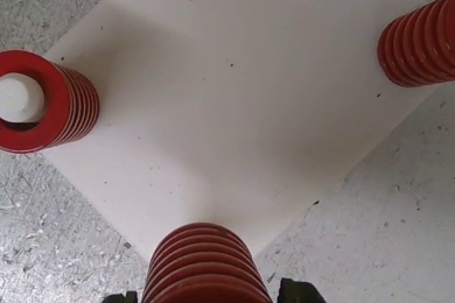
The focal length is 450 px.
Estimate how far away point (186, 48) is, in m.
0.197
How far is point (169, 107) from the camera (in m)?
0.195
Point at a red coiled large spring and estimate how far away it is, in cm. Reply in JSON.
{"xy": [427, 47], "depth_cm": 15.1}
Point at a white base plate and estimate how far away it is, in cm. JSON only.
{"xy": [228, 58], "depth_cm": 19.8}
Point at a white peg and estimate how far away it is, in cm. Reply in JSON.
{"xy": [18, 97], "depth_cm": 12.6}
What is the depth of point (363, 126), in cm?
20.4
